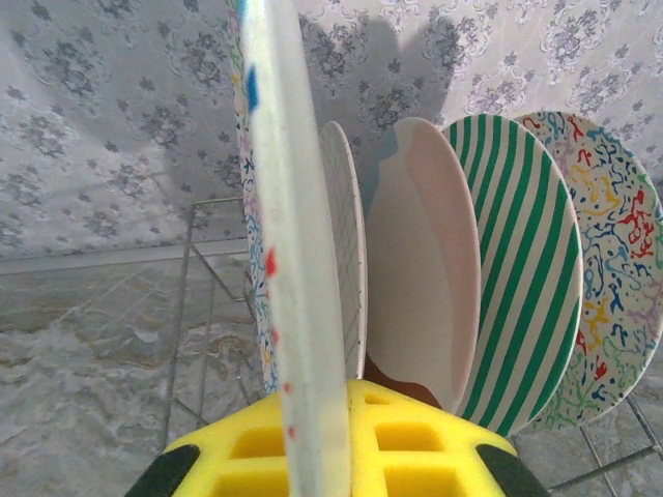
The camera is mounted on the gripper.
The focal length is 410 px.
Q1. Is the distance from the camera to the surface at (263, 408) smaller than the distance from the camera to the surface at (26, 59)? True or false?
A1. True.

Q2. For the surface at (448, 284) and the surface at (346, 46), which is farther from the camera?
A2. The surface at (346, 46), it's more distant.

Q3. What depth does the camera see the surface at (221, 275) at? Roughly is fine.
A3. About 490 millimeters from the camera.

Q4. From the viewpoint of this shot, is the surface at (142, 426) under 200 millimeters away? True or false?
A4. False.

